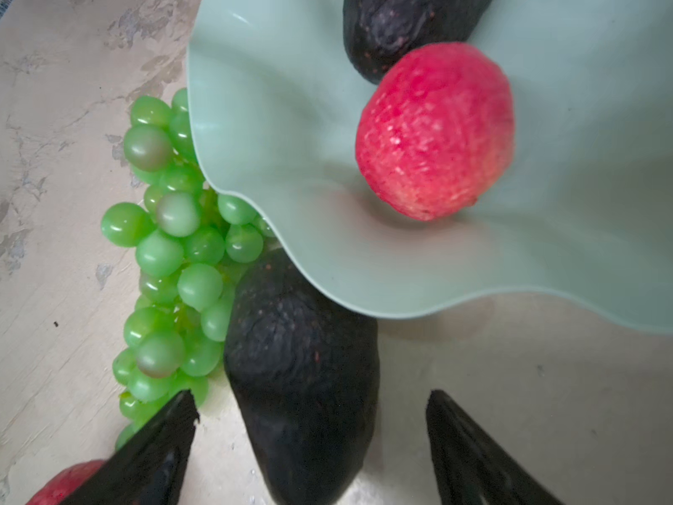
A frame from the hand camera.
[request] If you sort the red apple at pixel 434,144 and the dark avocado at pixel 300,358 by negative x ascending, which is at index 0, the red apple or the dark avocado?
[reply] the red apple
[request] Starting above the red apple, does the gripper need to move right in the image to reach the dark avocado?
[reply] no
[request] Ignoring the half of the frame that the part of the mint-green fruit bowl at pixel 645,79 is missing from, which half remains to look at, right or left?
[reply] right
